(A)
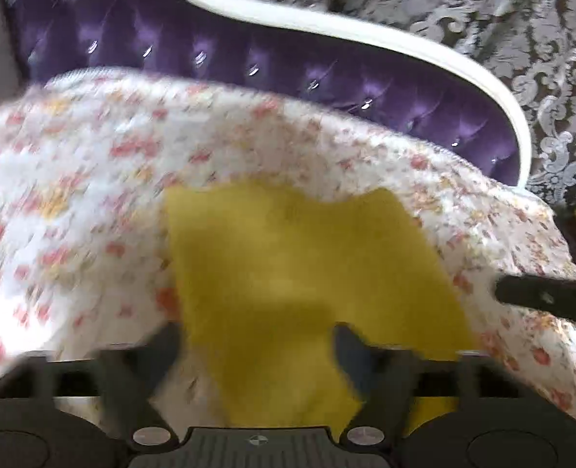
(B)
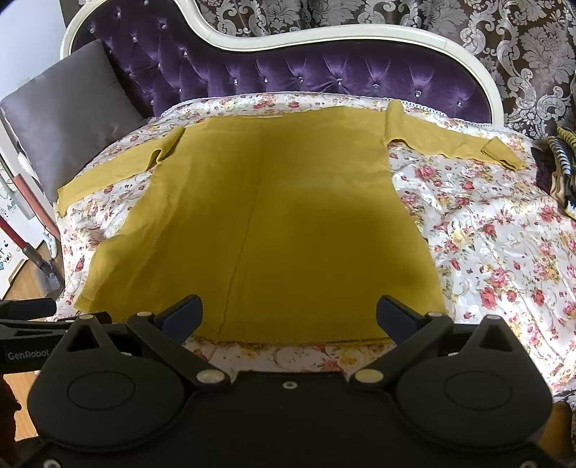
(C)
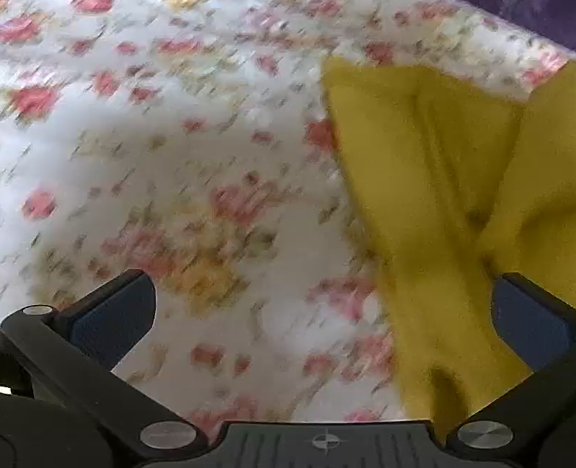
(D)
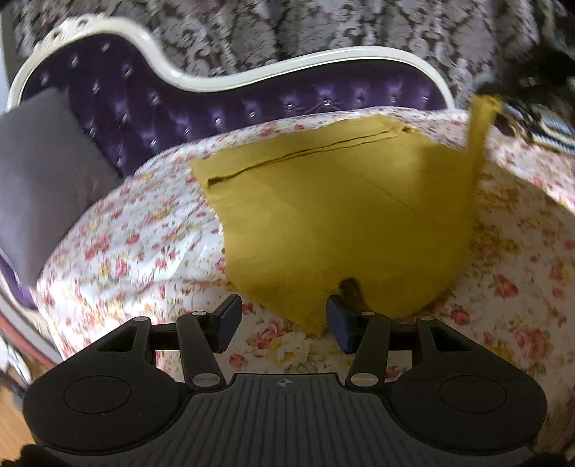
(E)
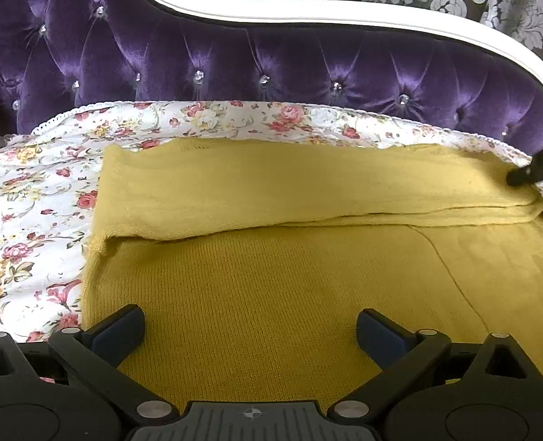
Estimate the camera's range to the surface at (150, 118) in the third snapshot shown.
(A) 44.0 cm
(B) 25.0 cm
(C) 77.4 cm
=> B
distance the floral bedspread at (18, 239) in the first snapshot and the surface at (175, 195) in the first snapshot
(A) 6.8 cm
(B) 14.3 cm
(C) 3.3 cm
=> B
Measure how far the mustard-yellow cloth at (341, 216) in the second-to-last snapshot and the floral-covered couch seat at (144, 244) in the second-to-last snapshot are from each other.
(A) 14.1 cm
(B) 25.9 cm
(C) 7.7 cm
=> B
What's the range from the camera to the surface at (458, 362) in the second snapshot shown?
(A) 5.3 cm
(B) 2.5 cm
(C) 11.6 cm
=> A
